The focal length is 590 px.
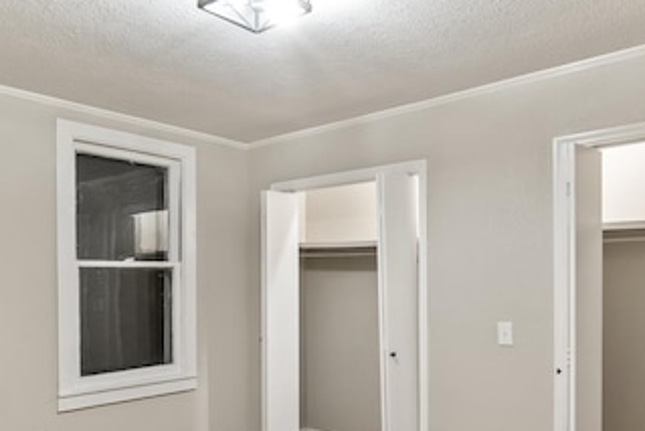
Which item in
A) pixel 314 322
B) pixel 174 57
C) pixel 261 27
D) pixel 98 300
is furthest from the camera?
pixel 314 322

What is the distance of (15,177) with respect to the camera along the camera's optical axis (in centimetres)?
353

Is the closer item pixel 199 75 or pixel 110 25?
pixel 110 25

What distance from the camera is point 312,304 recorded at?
210 inches

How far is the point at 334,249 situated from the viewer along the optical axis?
503 cm

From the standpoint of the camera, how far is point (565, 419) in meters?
2.91

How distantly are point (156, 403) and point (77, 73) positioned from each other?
7.37 ft

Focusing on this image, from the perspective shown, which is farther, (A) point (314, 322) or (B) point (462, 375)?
(A) point (314, 322)

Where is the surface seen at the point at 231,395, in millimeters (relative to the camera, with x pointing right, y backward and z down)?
(-731, -4614, 1450)

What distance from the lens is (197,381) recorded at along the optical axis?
14.3 ft

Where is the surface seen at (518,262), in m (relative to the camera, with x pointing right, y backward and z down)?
(1.08, -3.26, 0.27)

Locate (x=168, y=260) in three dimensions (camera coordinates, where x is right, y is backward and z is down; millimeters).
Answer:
(-1146, -4387, 345)

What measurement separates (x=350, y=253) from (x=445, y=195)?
1546mm

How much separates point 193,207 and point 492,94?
2.26m

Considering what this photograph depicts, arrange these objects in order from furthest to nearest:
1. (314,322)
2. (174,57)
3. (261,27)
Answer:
(314,322) → (174,57) → (261,27)

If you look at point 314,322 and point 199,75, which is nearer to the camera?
point 199,75

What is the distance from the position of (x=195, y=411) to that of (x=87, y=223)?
1.59m

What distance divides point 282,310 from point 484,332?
169 cm

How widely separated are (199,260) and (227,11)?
2414 millimetres

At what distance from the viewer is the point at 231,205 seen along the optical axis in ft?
15.7

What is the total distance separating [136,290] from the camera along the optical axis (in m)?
4.23

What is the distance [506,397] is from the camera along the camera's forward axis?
3.24m

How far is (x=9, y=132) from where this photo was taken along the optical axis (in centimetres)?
354
